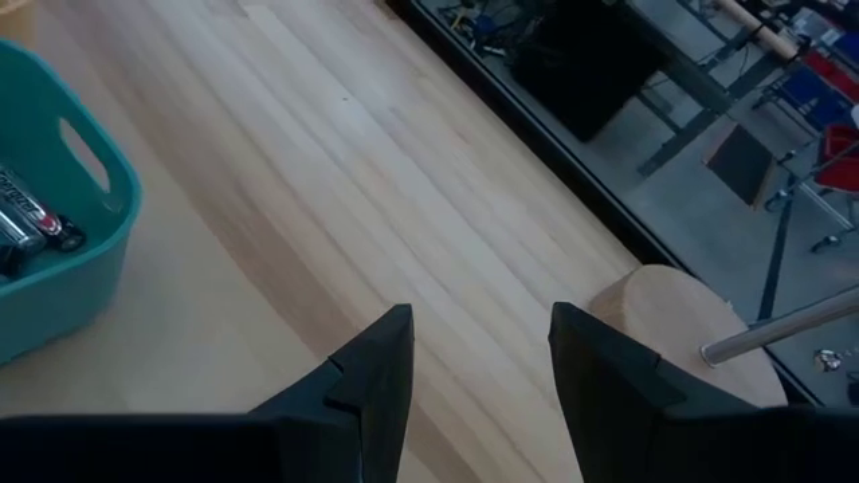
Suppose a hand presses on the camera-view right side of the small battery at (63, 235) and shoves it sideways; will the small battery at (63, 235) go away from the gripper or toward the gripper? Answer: away from the gripper
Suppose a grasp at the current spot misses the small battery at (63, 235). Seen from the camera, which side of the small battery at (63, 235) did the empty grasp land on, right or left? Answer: right
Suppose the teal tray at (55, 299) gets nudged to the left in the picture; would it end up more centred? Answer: no
